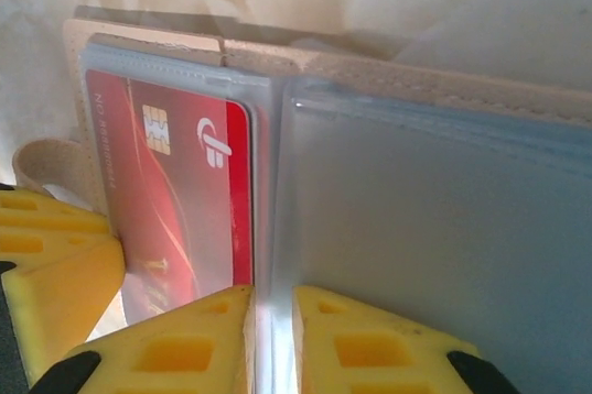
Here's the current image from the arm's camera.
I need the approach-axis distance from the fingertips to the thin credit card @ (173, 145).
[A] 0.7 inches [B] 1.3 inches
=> A
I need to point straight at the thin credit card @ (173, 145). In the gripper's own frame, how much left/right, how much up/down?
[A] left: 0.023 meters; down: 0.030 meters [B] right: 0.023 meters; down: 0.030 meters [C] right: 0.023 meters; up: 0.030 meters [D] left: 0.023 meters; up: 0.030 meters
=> D
